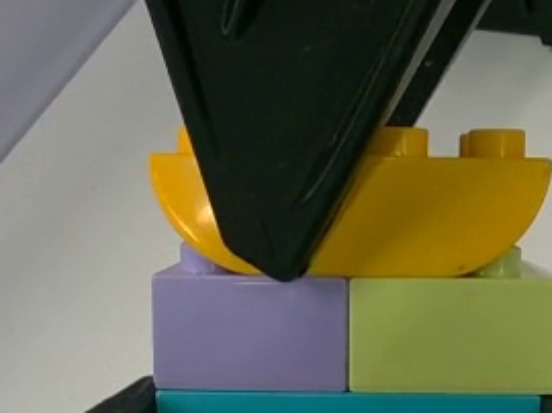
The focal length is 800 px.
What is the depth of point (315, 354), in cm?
12.7
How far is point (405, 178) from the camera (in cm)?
12.2
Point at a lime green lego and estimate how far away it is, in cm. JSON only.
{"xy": [510, 328], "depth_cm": 12.7}
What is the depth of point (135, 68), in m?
0.523
